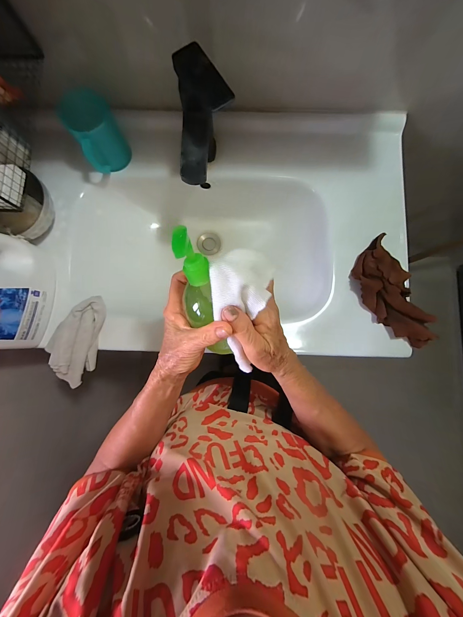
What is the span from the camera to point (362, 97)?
468mm

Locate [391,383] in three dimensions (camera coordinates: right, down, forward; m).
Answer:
(0.891, 0.415, 1.342)

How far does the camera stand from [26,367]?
1.922 ft

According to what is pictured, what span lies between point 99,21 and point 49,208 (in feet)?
1.170

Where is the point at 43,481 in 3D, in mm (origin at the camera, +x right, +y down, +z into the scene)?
(-476, 439, 612)

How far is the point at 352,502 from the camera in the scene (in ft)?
0.759

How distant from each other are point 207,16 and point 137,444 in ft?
2.186

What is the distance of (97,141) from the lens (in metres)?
0.421

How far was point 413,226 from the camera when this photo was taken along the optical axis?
1194 mm

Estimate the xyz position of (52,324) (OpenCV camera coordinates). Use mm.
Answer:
(-339, 31, 457)

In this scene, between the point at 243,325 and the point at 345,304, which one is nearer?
the point at 243,325

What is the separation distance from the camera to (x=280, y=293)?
1.699 feet

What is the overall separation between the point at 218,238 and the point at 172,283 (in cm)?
36.1

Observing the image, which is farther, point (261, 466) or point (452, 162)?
point (452, 162)

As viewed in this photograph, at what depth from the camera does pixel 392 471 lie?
277 mm

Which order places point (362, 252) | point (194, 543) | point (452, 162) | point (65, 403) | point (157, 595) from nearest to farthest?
1. point (157, 595)
2. point (194, 543)
3. point (362, 252)
4. point (65, 403)
5. point (452, 162)

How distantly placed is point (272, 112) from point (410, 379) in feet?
4.568

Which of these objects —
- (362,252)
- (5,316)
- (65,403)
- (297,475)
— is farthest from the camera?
(65,403)

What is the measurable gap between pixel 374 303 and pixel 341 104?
406 millimetres

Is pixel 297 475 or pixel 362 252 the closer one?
pixel 297 475

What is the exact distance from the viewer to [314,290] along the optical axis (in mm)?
482

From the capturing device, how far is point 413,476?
4.008ft

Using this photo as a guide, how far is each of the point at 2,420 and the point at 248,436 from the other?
23.19 inches
